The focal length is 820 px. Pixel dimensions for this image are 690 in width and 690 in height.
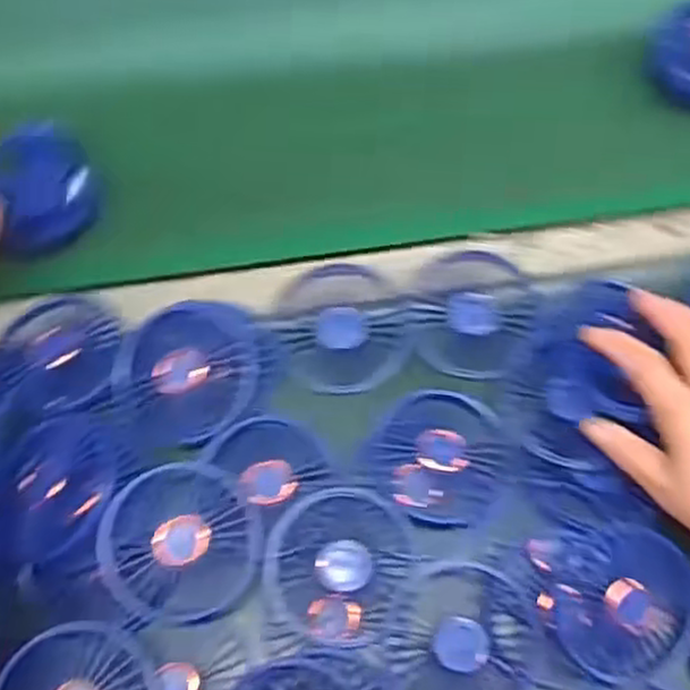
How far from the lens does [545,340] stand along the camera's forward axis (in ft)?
1.749

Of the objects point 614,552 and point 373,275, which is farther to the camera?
point 373,275

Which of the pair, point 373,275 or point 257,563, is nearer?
point 257,563

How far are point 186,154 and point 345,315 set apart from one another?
0.222m

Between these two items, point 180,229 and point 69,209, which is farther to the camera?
point 180,229

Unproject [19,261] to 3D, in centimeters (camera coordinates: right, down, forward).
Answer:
(-22.6, -5.8, 57.4)

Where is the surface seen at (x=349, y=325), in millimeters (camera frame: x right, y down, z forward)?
(3, -13, 552)

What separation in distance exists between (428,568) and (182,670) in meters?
0.153

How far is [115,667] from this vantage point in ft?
1.503

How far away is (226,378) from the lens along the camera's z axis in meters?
0.515

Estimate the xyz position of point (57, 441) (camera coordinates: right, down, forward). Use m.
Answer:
(-0.174, 0.058, 0.500)

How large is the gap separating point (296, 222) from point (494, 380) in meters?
0.279

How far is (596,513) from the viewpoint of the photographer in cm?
48.7

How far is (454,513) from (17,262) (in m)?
0.344

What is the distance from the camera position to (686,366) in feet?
1.531

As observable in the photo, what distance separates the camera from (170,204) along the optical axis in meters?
0.672

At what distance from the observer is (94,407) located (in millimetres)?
516

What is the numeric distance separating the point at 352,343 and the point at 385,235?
23.6 centimetres

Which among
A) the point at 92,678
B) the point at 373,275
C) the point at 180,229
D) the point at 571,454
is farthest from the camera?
the point at 180,229

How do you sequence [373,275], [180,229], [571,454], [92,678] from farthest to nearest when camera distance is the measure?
1. [180,229]
2. [373,275]
3. [571,454]
4. [92,678]

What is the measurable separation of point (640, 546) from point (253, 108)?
0.459 m

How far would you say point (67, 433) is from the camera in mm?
502

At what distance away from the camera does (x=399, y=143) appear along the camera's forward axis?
73.7 cm
